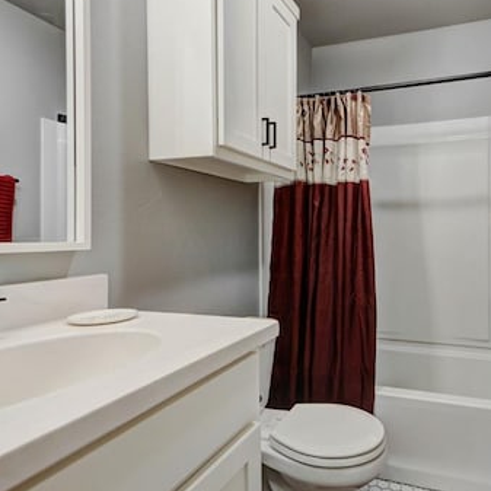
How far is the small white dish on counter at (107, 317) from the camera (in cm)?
97.3
